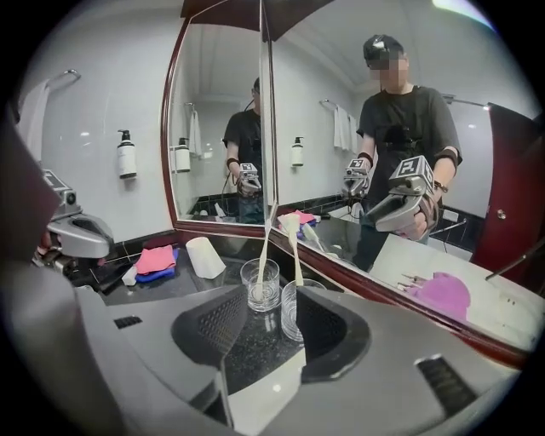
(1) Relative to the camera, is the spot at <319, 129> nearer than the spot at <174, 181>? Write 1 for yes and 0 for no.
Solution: 0
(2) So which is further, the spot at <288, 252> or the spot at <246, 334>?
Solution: spot at <288, 252>
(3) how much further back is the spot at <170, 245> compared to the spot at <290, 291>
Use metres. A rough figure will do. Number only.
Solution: 0.24
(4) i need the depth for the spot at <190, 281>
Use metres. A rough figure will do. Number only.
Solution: 0.32
